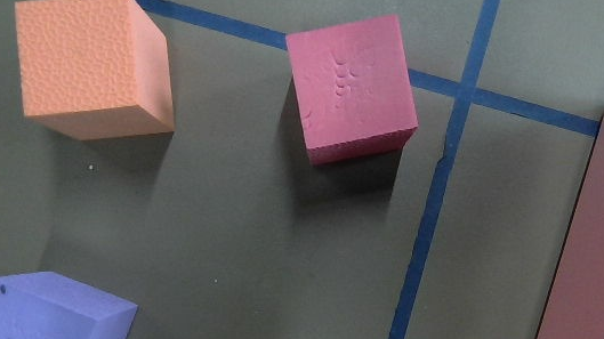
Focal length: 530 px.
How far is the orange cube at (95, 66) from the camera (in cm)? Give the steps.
True span: about 8.0 cm
Endpoints: (21, 73), (166, 60)
Apparent span = sqrt((166 - 21)^2 + (73 - 60)^2) = 146 px
Distance = focal length * true span / apparent span = 530 * 8.0 / 146 = 29.0 cm
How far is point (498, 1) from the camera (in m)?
0.335
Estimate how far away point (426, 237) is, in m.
0.334
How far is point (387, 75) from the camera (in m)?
0.276
